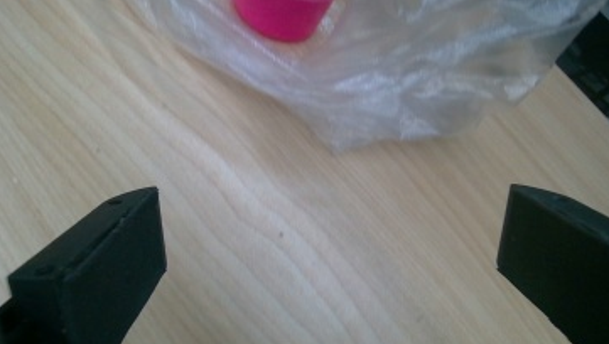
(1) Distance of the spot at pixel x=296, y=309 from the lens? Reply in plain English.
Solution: From the viewpoint of this photo, the spot at pixel x=296, y=309 is 0.176m away.
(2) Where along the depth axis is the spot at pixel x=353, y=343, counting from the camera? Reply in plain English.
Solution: The distance from the camera to the spot at pixel x=353, y=343 is 0.180m.
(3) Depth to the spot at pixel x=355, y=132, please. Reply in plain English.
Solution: The spot at pixel x=355, y=132 has a depth from the camera of 0.215m.
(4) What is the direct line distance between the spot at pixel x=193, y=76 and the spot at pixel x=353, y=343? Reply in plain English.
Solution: The distance of the spot at pixel x=193, y=76 from the spot at pixel x=353, y=343 is about 0.166m.
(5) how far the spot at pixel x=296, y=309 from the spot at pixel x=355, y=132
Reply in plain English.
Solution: Going straight from the spot at pixel x=296, y=309 to the spot at pixel x=355, y=132 covers 0.103m.
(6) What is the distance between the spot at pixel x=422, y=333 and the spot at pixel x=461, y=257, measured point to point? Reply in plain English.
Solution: The direct distance between the spot at pixel x=422, y=333 and the spot at pixel x=461, y=257 works out to 0.058m.
